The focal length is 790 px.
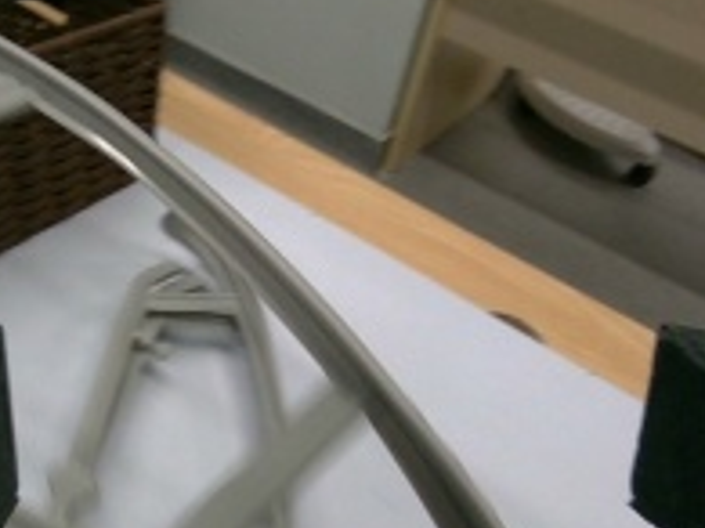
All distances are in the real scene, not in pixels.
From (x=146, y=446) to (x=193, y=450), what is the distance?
0.073 ft

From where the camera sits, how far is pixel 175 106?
0.630 metres

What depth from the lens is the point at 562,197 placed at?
6.062 feet

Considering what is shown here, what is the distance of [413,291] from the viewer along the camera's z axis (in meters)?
0.492

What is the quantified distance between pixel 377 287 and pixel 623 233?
142.6 centimetres

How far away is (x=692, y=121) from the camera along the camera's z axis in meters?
1.425

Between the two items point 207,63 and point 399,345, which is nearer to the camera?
point 399,345

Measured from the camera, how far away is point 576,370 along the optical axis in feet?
1.548

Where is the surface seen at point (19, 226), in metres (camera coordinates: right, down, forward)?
(-0.189, -0.022, 0.430)

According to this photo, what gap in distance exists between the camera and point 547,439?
1.392ft

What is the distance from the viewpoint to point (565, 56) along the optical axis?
1482 mm

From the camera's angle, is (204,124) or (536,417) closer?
(536,417)

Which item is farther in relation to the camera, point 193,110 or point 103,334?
point 193,110

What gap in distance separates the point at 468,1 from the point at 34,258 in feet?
4.125

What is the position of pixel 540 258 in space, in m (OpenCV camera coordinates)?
(0.373, -0.008, 1.648)

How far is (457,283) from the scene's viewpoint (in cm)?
54.5

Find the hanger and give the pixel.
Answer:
(305, 320)

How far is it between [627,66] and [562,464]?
1172 mm
